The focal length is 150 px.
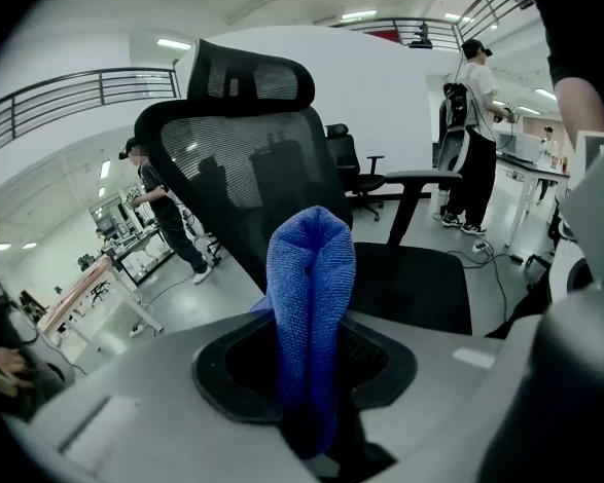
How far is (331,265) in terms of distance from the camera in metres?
0.09

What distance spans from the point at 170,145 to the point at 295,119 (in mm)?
330

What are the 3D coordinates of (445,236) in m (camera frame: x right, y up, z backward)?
(1.361, 0.030, -1.167)

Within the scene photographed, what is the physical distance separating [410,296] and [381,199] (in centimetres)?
205.0

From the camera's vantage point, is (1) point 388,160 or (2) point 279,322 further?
(1) point 388,160

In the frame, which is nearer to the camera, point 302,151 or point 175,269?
point 302,151

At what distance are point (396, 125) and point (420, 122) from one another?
33.9 cm

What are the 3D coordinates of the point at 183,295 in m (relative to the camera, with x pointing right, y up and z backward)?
(-1.301, -0.609, -1.428)

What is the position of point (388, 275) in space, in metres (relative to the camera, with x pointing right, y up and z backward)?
(0.268, -0.109, -0.442)

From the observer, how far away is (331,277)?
8.5 cm

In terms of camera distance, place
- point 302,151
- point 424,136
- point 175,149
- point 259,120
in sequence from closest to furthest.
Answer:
point 175,149
point 259,120
point 302,151
point 424,136

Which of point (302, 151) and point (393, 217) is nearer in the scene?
point (302, 151)

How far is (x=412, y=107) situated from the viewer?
1.31m

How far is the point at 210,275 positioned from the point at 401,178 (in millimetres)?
1894

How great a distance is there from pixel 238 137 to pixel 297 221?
28.0 cm

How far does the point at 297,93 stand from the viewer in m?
0.32

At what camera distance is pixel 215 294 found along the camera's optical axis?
4.450ft

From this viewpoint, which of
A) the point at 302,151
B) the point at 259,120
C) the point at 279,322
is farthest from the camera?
the point at 302,151

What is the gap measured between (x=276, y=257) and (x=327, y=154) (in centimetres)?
49.0

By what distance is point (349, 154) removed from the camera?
176.7 centimetres

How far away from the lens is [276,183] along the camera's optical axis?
1.065 feet

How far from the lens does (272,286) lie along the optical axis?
0.09 metres

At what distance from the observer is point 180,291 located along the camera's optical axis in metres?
1.49
